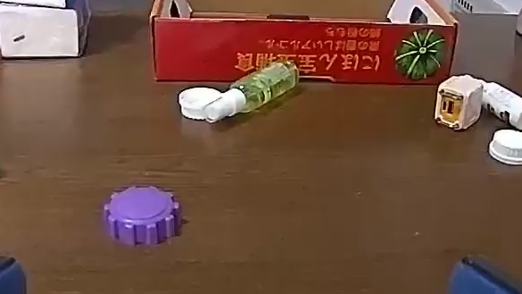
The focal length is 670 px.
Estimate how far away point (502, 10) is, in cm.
160.5
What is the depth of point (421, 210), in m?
0.511
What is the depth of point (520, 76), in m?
0.776
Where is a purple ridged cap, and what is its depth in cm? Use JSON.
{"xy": [143, 214], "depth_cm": 46.8}
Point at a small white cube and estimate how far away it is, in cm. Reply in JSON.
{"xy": [459, 103], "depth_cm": 62.4}
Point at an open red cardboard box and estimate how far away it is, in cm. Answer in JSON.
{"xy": [303, 31], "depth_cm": 70.4}
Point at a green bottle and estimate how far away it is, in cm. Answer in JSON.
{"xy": [259, 89], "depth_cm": 65.6}
